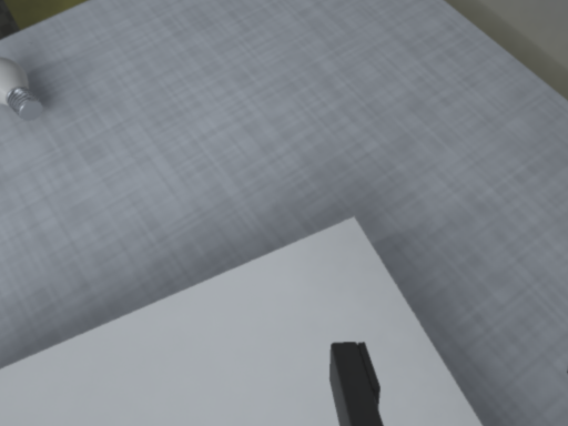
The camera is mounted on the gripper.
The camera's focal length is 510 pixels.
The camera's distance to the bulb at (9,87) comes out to 0.336 metres.
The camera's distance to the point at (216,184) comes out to 0.332 metres.
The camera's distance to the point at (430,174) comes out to 0.339 metres.
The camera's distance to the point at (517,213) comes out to 0.327 metres.
